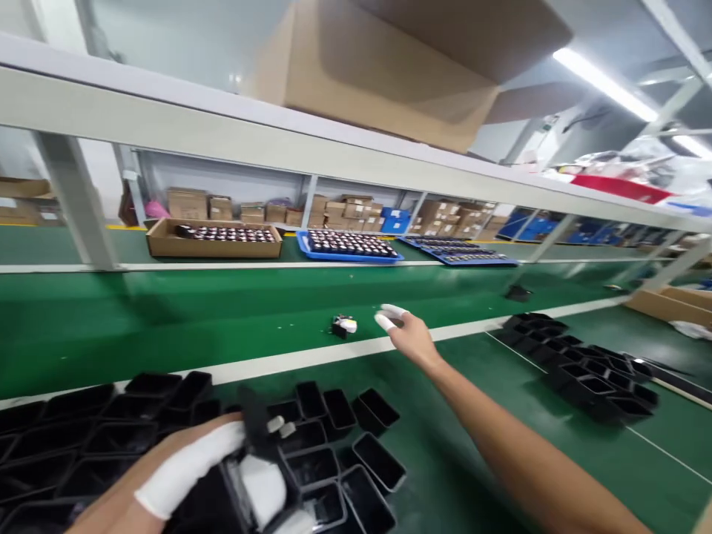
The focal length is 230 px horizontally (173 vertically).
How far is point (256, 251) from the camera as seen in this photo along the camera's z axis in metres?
0.748

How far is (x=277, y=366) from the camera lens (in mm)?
384

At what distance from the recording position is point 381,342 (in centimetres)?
48.7

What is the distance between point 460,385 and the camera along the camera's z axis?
12.50 inches

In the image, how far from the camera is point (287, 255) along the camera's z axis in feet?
2.741

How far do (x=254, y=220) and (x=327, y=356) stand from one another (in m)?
2.847

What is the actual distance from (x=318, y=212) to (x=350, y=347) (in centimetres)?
302.0

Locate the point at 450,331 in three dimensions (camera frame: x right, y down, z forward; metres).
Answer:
(0.235, 0.217, 0.642)

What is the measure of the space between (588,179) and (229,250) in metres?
0.893

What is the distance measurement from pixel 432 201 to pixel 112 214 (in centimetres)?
457.9

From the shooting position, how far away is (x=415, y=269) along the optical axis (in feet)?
3.605

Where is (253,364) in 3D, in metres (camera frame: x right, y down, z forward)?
(-0.177, 0.223, 0.378)

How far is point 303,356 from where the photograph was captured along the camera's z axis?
0.416 meters

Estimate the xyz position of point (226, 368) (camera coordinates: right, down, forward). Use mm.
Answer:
(-218, 225, 360)

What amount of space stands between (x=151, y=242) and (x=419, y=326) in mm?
751

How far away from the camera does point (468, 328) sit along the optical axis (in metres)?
0.665

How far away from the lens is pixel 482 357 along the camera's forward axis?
0.559m
